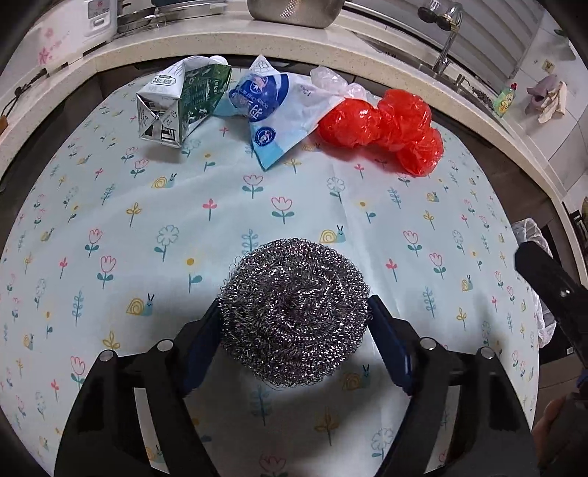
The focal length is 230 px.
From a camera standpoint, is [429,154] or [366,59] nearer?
[429,154]

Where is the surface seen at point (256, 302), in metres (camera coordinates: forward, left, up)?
(0.102, 0.018, -0.030)

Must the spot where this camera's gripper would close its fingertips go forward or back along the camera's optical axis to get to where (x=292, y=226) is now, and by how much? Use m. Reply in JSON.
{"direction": "forward", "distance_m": 0.024}

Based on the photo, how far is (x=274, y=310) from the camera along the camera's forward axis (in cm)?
10.0

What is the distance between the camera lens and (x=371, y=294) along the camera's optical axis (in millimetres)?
139

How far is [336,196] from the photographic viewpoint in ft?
0.574

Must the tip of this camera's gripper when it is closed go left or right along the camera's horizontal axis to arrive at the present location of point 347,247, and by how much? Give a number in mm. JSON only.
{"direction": "right", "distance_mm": 37}

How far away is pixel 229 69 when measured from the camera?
175 mm

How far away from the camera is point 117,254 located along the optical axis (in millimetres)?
120

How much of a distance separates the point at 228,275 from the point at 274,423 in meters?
0.091

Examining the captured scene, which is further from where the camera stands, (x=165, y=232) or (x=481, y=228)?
(x=481, y=228)

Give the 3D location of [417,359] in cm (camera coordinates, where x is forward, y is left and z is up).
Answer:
(6.6, -4.5, -4.5)

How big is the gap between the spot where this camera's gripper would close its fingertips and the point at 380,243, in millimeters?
77

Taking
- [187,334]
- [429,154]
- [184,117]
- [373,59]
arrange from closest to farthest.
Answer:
[187,334], [184,117], [429,154], [373,59]

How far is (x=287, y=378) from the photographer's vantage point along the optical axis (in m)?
0.088

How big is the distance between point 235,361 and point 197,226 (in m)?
0.088

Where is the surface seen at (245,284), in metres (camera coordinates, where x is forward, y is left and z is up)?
(0.107, 0.024, -0.022)

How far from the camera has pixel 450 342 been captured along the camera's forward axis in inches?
5.09

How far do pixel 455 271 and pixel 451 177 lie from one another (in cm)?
14.7

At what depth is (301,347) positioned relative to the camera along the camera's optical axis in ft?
0.301

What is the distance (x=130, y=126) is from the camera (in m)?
0.187

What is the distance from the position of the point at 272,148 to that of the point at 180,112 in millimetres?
80

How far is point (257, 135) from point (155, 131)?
8.7 centimetres

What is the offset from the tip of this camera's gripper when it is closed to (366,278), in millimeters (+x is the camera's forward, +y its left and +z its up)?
(14, -48, 8)

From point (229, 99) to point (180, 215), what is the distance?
11.9 cm

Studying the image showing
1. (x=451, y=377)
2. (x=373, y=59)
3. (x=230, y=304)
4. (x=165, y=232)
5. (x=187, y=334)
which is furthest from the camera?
(x=373, y=59)

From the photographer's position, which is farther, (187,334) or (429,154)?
(429,154)
